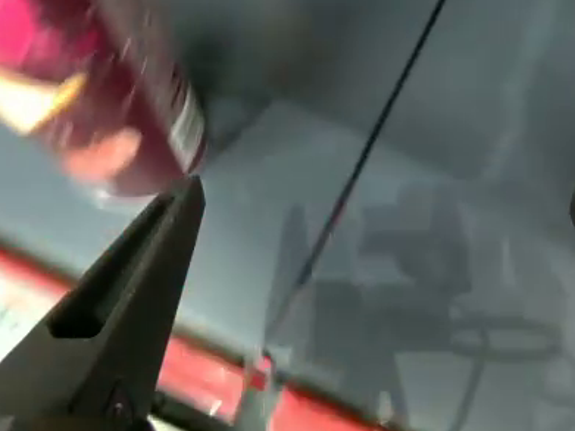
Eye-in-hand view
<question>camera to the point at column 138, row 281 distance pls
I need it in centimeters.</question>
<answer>8.9 cm</answer>
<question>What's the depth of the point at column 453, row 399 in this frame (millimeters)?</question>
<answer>211 mm</answer>
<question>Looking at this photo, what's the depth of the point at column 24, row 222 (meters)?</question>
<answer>0.249 m</answer>
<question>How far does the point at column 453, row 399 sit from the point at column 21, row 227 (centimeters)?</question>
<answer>22.1 cm</answer>
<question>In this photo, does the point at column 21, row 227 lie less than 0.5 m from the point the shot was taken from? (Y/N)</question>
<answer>Y</answer>
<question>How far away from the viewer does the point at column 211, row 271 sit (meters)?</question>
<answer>0.236 m</answer>
